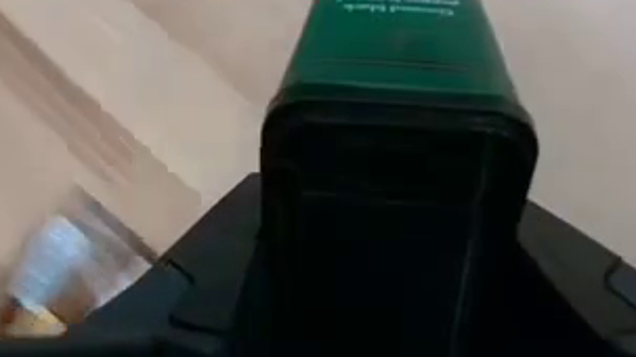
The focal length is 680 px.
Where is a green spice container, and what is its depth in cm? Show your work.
Location: (397, 139)
Edges: (263, 186), (527, 186)
Size in the image = 527 - 263 = 264 px
Real size ≈ 3.0 cm
Depth = focal length · real size / size in the image = 680 · 3.0 / 264 = 7.7 cm
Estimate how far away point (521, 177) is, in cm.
7.6
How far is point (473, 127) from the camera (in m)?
0.073
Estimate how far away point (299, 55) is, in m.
0.085
